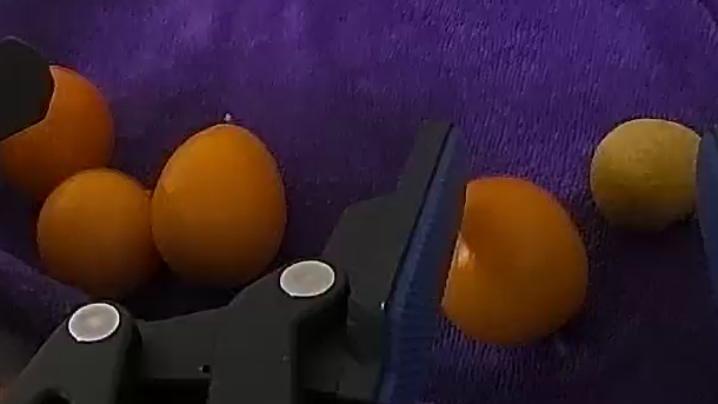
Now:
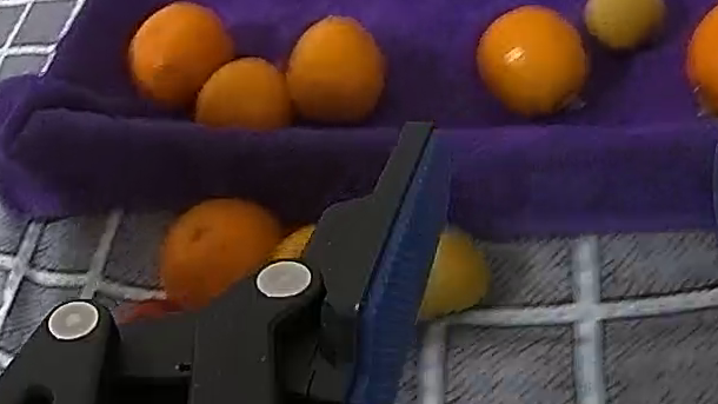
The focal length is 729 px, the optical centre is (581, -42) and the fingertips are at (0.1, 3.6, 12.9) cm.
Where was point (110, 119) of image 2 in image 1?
out of view
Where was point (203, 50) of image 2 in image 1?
[69, 136]
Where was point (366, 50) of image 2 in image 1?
[264, 181]
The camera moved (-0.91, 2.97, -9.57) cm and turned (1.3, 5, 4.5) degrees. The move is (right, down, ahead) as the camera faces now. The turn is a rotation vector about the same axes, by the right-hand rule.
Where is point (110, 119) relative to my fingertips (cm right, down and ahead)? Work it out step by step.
In image 1: out of view, so can't triangulate
Estimated depth: about 20.1 cm
Right of the camera: about -15.7 cm
Down from the camera: about 5.3 cm
Offset = (right, down, depth) - fingertips = (-15.7, 5.3, 20.1) - (0.1, 3.6, 12.9) = (-15.8, 1.7, 7.2) cm
Between the fingers? no
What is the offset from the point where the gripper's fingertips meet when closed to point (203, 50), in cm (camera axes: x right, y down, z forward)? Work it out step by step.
In image 1: (69, 136)
Lens distortion: too large to triangulate
Estimated depth: about 23.7 cm
Right of the camera: about -13.7 cm
Down from the camera: about 3.3 cm
Offset = (right, down, depth) - fingertips = (-13.7, 3.3, 23.7) - (0.1, 3.6, 12.9) = (-13.8, -0.3, 10.8) cm
Between the fingers? no
